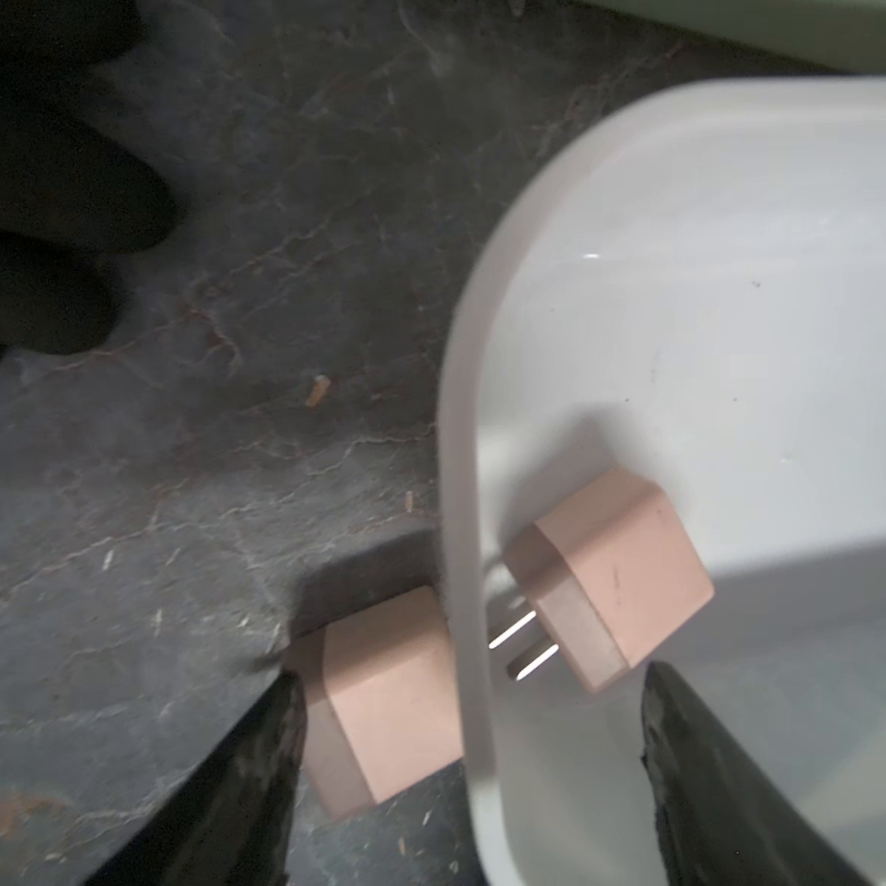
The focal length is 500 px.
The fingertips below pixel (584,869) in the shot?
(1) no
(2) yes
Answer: 1
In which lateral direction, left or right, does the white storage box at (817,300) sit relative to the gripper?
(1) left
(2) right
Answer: 2
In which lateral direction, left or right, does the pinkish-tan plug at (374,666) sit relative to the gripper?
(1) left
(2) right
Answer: 1
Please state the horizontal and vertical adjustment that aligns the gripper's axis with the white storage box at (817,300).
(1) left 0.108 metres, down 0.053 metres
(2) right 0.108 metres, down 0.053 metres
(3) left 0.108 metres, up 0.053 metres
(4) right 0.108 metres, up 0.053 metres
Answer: 4
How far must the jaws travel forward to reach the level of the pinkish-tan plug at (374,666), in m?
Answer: 0.022 metres
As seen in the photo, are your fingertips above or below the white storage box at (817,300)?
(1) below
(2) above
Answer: 1
